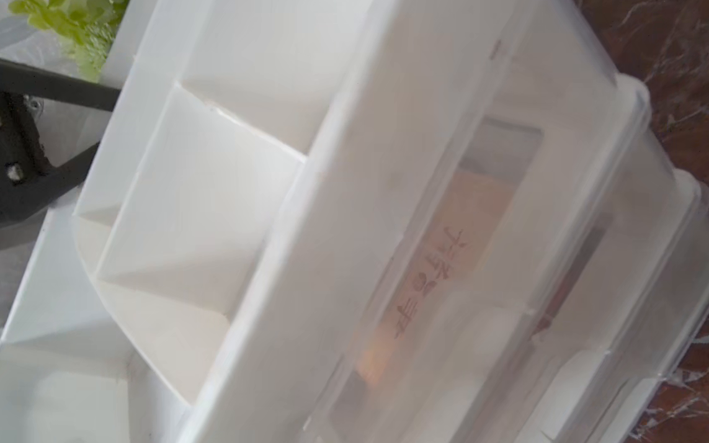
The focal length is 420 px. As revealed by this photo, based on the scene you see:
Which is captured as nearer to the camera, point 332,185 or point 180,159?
point 332,185

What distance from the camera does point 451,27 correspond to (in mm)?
90

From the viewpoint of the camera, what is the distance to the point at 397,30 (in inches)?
3.30

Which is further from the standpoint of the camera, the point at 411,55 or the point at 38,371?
the point at 38,371

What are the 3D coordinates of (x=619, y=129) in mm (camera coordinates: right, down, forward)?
(81, -25, 129)

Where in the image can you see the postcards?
[430,281]

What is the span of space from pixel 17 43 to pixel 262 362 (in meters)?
0.740

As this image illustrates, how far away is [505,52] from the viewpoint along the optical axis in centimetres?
9.8

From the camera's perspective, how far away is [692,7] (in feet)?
0.909

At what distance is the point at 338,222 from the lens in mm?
88

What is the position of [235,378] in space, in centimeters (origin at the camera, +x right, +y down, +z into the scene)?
(-2.5, 3.1, 8.7)

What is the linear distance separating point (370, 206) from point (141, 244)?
13.3cm

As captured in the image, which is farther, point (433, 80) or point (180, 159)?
point (180, 159)

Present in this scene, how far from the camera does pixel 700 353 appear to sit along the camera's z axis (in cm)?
20.4

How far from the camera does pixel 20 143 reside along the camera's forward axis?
188 millimetres

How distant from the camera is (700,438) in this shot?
7.52 inches

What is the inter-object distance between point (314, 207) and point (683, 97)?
0.921 ft

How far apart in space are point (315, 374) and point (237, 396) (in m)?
0.018
